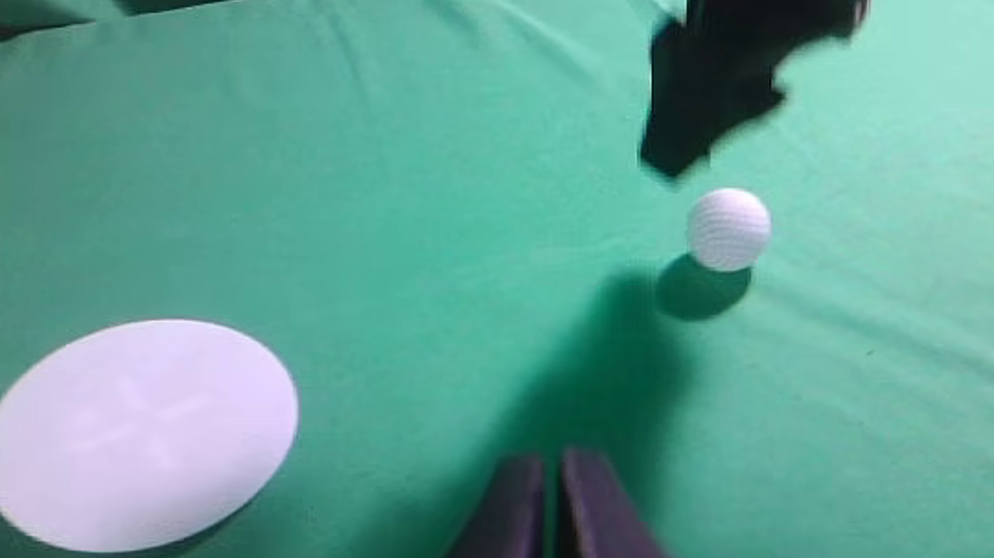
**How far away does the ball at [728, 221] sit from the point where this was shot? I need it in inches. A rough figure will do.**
17

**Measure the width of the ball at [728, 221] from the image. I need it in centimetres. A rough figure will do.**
4

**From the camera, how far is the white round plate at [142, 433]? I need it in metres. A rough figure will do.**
0.37

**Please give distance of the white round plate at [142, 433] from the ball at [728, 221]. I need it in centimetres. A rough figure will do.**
27

